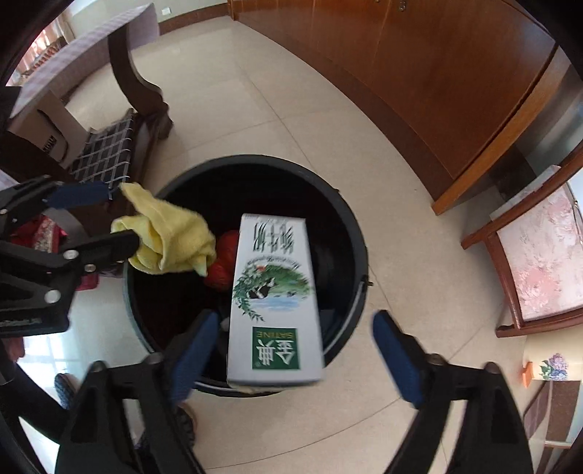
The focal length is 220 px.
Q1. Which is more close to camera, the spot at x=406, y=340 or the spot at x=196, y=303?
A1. Going with the spot at x=406, y=340.

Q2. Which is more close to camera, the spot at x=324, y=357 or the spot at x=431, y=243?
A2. Going with the spot at x=324, y=357.

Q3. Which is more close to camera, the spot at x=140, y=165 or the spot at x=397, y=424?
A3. Going with the spot at x=397, y=424.

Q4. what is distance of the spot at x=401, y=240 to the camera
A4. 19 inches, roughly.

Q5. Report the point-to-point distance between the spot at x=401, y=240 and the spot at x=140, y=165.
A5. Straight line: 25 inches.

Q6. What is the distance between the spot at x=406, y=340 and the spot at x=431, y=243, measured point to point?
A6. I get 19 inches.

